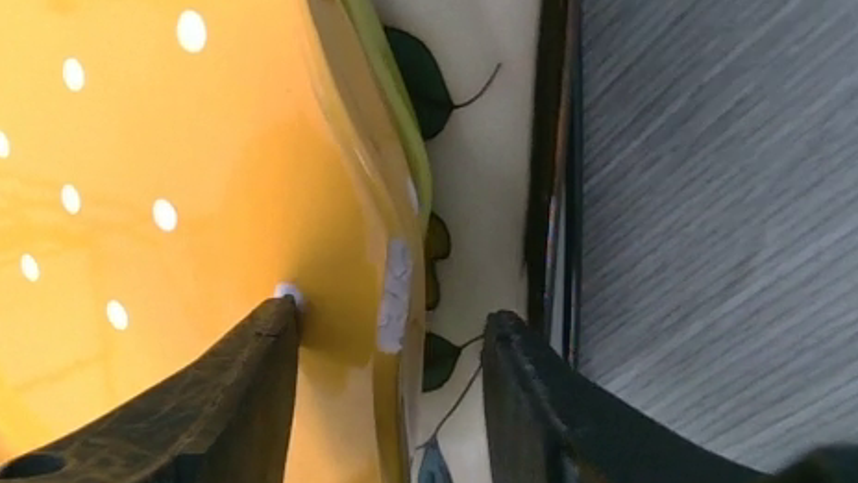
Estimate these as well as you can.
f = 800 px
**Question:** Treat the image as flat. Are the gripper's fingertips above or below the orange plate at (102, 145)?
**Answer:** below

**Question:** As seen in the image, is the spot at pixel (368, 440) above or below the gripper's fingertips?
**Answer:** below

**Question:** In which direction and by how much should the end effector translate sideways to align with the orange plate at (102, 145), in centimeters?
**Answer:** 6.4 left

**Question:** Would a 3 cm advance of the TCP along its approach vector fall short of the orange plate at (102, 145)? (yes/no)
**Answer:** yes

